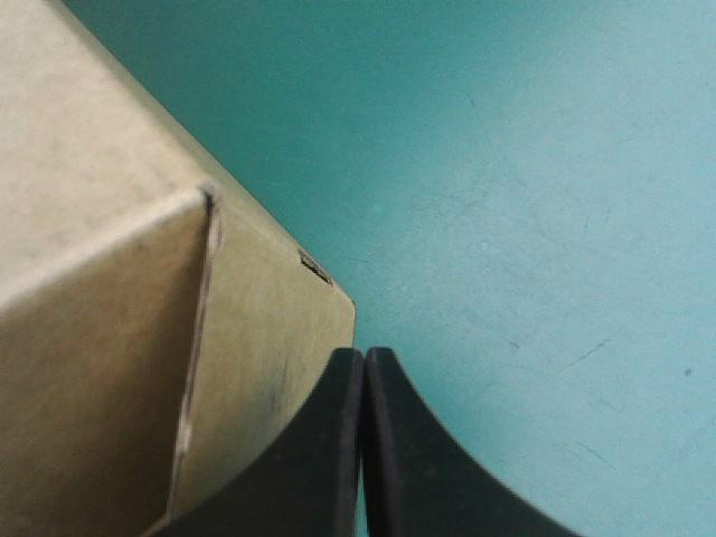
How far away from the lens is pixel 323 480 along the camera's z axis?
7.1 cm

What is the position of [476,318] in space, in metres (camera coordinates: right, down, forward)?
(0.056, 0.036, 0.262)

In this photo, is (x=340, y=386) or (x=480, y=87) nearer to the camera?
(x=340, y=386)

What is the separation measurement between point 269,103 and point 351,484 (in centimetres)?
24.9

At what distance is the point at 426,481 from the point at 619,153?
0.800 ft

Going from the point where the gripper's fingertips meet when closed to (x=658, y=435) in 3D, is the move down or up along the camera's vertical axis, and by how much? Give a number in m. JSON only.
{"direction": "down", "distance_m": 0.052}

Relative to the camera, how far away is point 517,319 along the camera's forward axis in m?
0.260

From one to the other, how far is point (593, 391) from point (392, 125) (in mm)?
158

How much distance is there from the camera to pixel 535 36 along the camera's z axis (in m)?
0.288

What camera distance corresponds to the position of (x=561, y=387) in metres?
0.252

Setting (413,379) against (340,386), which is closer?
(340,386)

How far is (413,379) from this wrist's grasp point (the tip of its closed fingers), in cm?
14.2

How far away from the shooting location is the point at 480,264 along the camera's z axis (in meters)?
0.267

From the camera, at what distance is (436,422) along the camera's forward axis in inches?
3.50

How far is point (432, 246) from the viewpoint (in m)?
0.271

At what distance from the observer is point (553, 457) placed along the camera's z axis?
9.69 inches

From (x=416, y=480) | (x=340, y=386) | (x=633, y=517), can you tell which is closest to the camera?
(x=416, y=480)

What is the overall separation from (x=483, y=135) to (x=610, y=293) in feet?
0.317

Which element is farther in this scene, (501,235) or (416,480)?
(501,235)

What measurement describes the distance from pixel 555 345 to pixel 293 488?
0.696ft

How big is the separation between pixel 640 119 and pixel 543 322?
112 millimetres

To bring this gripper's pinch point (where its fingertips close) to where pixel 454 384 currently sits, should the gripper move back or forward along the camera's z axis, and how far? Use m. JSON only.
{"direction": "forward", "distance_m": 0.134}

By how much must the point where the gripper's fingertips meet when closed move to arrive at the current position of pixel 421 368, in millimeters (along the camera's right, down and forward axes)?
(29, 27, 137)

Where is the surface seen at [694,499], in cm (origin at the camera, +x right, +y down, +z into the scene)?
(14.4, 11.0, 23.7)

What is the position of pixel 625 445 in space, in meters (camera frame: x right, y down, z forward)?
(0.118, 0.089, 0.244)

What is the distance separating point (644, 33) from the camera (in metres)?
0.282

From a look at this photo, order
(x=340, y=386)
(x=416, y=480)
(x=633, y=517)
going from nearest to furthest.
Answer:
(x=416, y=480) < (x=340, y=386) < (x=633, y=517)
